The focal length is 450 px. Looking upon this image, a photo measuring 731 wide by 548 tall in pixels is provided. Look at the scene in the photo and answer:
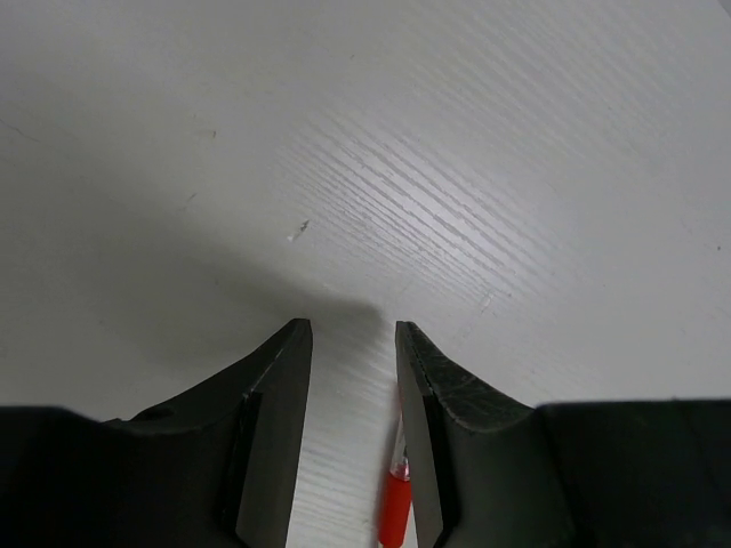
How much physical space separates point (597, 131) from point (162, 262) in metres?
0.161

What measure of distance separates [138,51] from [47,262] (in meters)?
0.065

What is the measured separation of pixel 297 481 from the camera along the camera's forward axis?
163 millimetres

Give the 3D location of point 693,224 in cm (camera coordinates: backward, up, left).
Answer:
(-19.1, 2.4, -14.0)

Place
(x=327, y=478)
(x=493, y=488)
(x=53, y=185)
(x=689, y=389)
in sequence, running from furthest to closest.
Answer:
(x=689, y=389) > (x=327, y=478) > (x=53, y=185) > (x=493, y=488)

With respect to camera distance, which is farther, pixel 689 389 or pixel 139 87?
pixel 689 389

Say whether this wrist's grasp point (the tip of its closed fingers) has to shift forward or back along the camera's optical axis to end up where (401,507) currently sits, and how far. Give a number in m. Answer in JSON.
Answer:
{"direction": "forward", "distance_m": 0.024}

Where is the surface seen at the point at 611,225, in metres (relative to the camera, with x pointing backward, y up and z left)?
(-0.178, 0.022, -0.098)

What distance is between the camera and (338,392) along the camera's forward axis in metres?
0.160

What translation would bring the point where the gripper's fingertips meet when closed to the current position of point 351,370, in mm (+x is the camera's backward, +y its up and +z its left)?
(-10, -16, 0)

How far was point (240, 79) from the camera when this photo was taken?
0.429 feet

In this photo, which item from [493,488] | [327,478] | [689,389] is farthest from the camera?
[689,389]

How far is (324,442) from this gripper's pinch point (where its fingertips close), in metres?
0.046

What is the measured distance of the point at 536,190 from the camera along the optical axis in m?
0.166

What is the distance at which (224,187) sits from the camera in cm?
13.6

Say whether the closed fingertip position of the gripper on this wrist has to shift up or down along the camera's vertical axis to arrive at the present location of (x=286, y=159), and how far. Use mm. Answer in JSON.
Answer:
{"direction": "up", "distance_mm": 54}

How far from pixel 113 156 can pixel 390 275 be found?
0.092m

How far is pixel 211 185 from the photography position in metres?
0.134

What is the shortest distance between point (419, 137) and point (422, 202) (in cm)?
2.2

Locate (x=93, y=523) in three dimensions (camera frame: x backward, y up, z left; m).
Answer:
(-0.040, -0.022, 0.025)

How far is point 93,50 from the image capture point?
0.119m

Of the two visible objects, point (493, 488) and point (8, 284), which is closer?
point (493, 488)

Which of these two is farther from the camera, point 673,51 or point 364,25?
point 673,51

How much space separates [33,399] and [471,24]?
181 mm

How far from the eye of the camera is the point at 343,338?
0.156m

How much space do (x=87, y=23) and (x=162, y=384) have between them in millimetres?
105

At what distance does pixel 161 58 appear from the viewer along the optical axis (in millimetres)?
124
